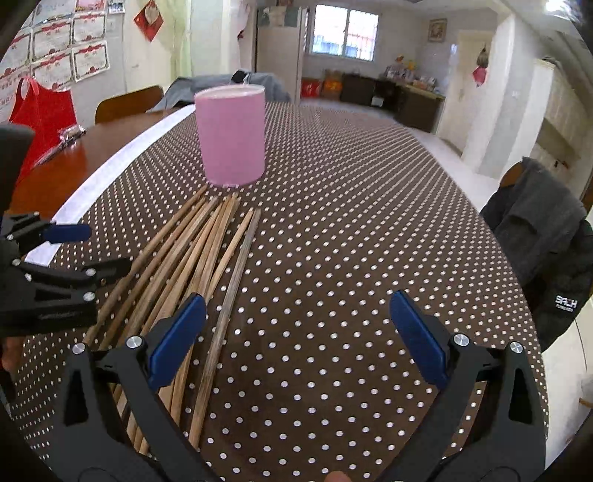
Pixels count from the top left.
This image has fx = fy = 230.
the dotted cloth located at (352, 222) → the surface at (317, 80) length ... 4.669 m.
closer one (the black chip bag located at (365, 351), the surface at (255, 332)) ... Not visible.
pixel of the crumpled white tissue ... Crumpled white tissue not found.
